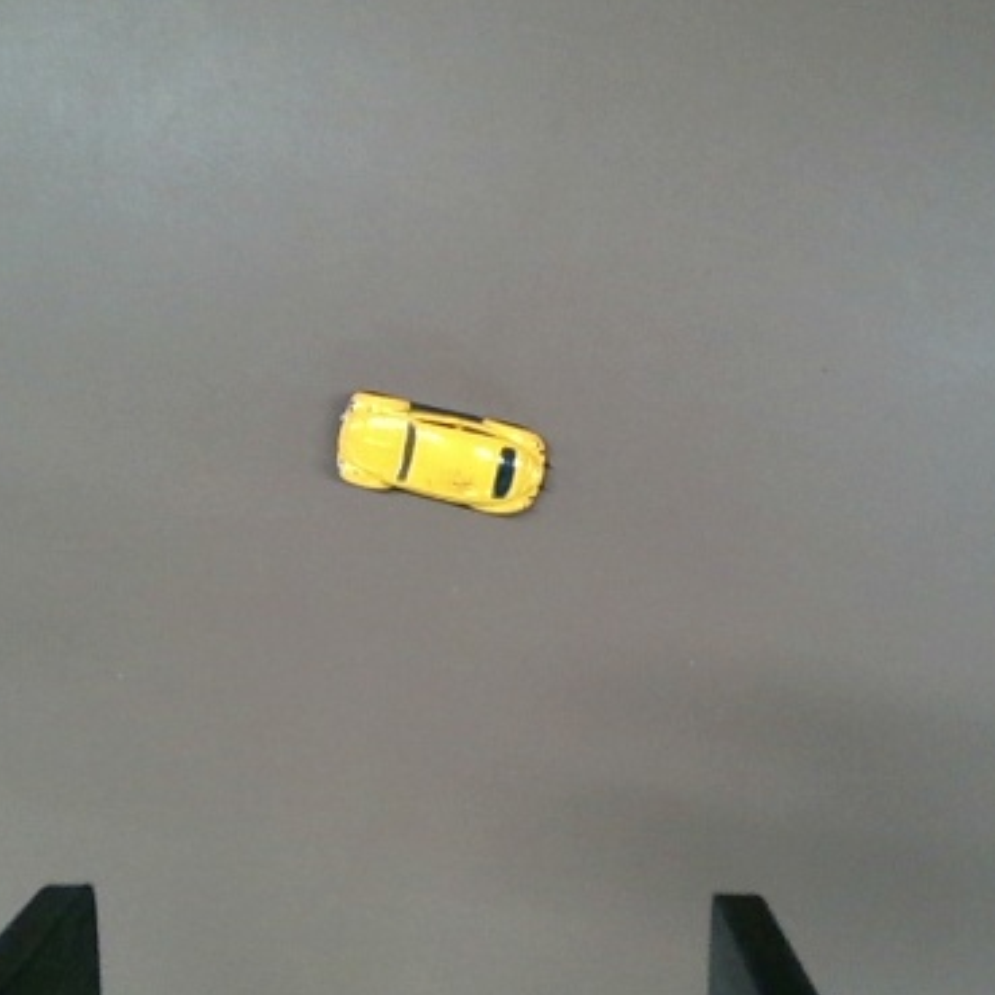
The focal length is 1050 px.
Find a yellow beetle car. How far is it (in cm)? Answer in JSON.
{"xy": [454, 457], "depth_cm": 52.0}
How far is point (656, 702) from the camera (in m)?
0.572
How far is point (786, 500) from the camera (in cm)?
55.0
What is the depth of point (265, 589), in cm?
56.9
